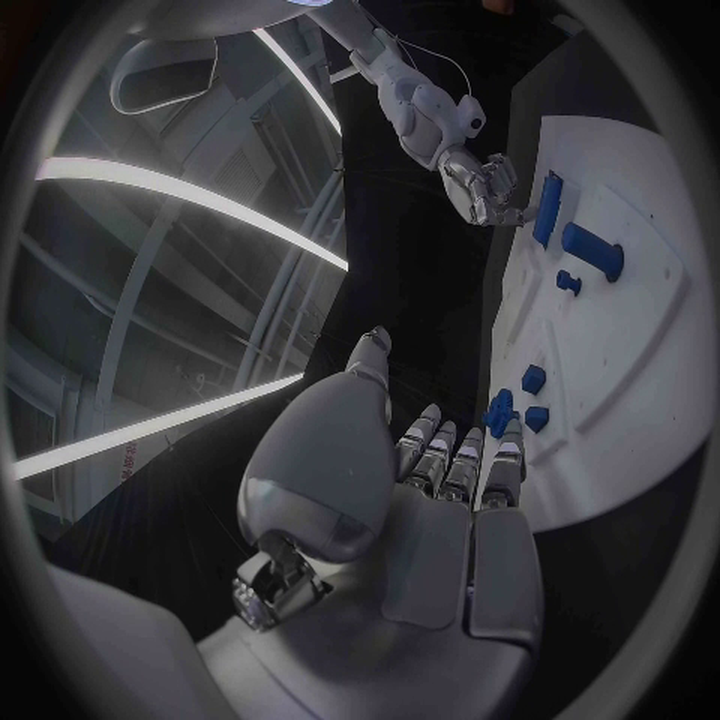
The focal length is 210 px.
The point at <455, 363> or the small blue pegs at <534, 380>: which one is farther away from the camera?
The point at <455, 363>.
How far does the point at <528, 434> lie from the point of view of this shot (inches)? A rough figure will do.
About 6 in.
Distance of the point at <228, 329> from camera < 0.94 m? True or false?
False.
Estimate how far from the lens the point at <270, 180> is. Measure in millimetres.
About 2271 mm.
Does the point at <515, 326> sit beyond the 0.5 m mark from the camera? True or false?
False.
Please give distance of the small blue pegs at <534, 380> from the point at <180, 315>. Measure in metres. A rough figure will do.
About 2.73 m.
